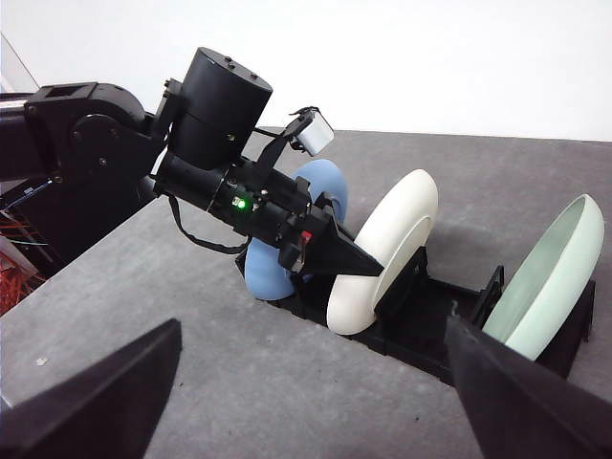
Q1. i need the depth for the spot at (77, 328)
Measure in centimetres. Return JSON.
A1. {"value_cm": 71.0}

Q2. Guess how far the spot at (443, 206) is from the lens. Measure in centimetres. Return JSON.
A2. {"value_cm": 66.4}

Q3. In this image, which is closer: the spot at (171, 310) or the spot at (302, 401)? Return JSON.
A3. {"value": "spot at (302, 401)"}

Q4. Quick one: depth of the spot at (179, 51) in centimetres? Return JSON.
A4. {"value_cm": 111.6}

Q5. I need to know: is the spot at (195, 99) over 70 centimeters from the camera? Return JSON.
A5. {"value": false}

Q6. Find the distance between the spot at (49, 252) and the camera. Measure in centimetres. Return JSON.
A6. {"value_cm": 174.0}

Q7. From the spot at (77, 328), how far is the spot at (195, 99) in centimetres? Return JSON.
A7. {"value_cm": 55.1}

